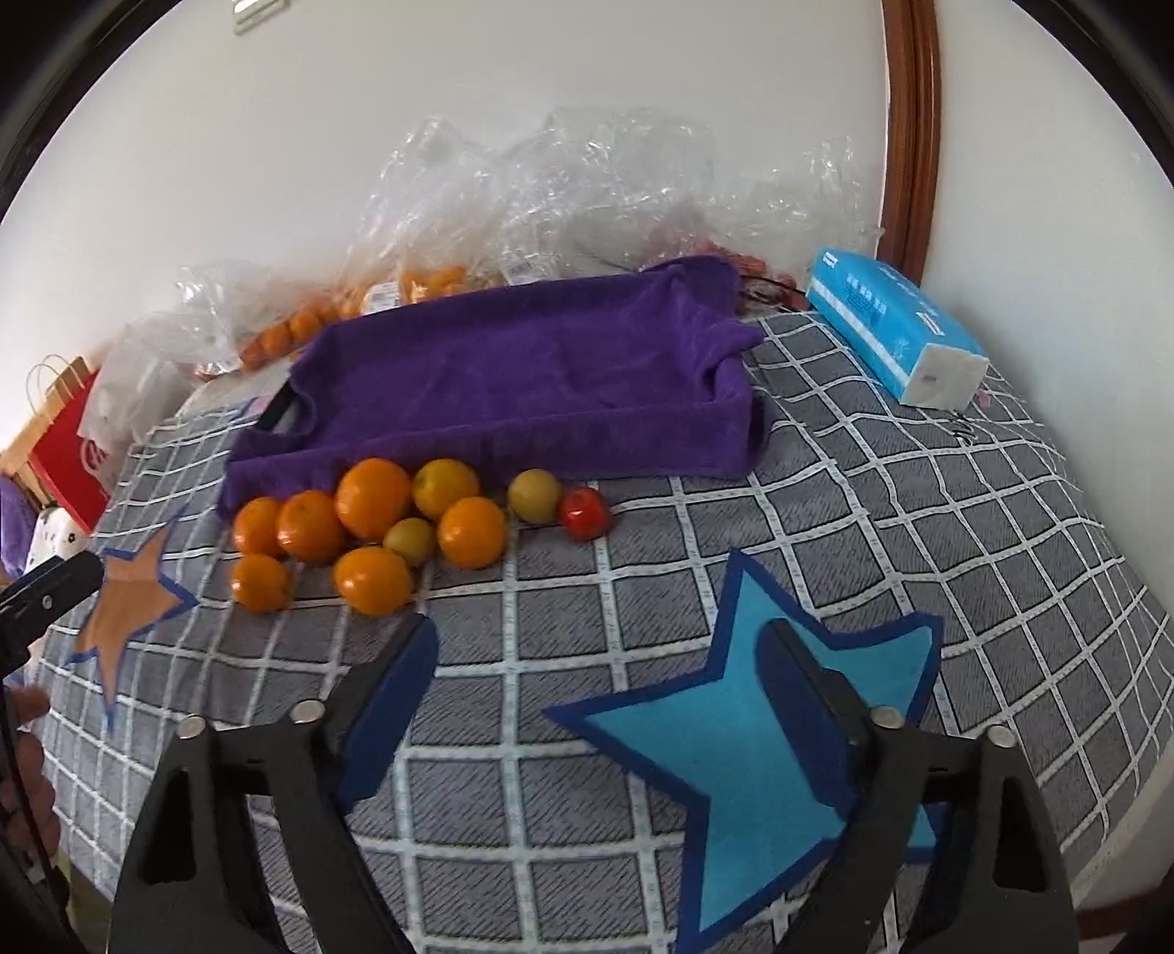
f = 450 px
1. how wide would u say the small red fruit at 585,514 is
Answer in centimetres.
Approximately 2 centimetres.
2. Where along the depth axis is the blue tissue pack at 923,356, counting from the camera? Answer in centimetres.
I'd estimate 23 centimetres.
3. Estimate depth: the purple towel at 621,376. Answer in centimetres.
The depth is 30 centimetres.
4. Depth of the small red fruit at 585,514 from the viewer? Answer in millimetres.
206 millimetres from the camera.
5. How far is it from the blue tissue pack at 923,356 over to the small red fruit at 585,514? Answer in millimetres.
Around 239 millimetres, point to point.
